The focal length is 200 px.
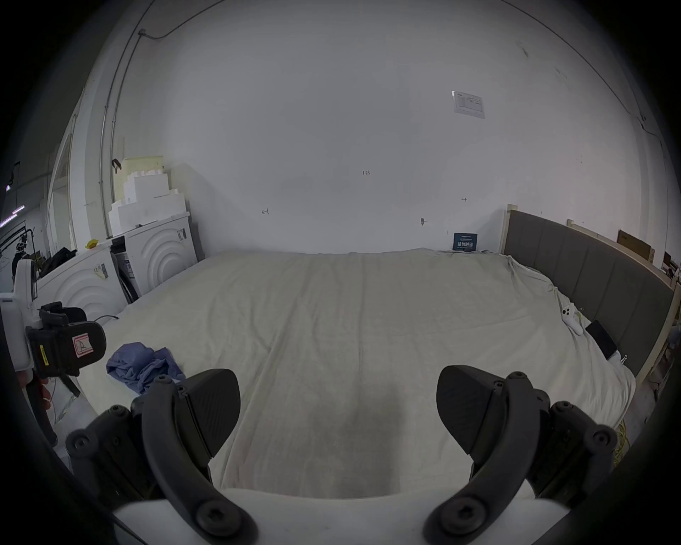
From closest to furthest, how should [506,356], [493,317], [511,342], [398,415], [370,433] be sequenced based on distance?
[370,433] < [398,415] < [506,356] < [511,342] < [493,317]

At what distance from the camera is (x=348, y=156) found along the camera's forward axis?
103.9 centimetres

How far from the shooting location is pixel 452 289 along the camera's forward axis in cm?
69.5

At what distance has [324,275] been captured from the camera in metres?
0.877

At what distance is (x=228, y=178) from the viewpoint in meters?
1.143

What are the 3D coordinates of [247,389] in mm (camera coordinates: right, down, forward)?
(-199, 249, 358)

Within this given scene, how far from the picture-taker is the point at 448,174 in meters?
1.005

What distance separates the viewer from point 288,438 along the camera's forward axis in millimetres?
268

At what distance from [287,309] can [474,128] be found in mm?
1438

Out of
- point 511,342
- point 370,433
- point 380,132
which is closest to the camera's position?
point 370,433

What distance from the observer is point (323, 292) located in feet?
2.403

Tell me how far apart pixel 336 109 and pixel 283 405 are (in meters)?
1.352

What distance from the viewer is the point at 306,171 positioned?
109.5 centimetres

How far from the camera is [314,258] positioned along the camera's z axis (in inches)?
42.52

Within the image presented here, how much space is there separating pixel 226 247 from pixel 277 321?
3.506 ft

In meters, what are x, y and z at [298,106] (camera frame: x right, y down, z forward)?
(-0.255, -0.997, 0.927)

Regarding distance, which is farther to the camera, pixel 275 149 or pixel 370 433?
pixel 275 149

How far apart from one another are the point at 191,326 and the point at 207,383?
2.137ft

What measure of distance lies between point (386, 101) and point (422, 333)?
1.218m

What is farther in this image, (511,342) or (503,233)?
(503,233)

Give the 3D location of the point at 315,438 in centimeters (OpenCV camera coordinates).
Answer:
(-4.3, 28.4, 27.0)

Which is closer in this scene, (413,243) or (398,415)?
(398,415)

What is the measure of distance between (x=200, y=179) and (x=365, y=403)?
1.651 m
